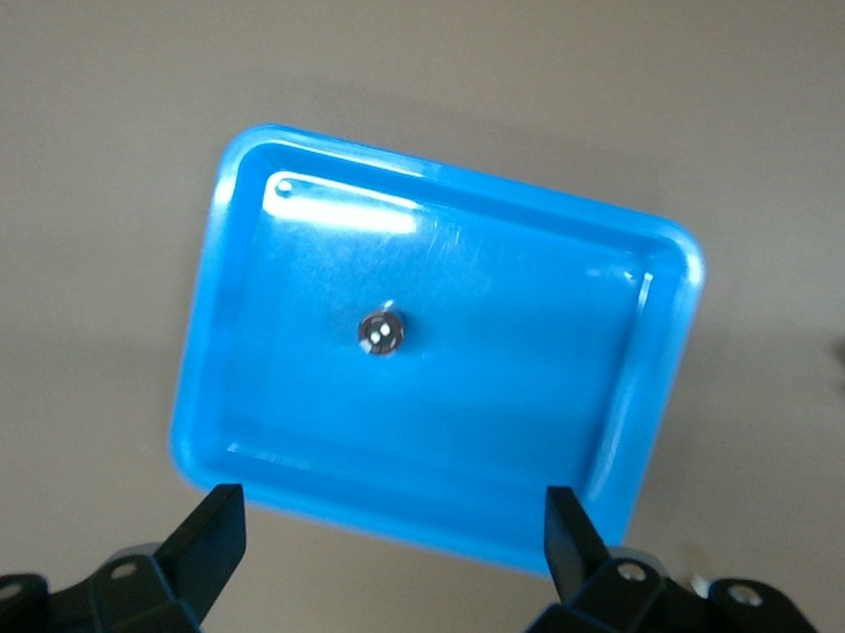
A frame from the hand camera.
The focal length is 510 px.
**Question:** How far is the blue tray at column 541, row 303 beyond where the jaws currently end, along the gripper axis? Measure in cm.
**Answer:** 21.5

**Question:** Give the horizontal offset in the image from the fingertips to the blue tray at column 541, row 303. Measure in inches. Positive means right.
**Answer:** 3.7

